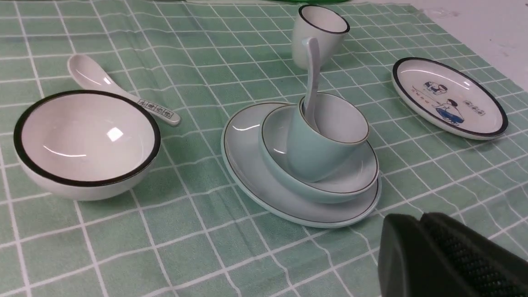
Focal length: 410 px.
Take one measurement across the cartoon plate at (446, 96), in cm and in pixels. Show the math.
True size ≈ 18.8 cm
Edge pixels: (393, 67), (504, 130)
Size in the image = sqrt((504 - 393)^2 + (130 - 67)^2) = 128 px
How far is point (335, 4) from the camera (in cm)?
83.9
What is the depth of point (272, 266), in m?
0.365
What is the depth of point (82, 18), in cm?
54.6
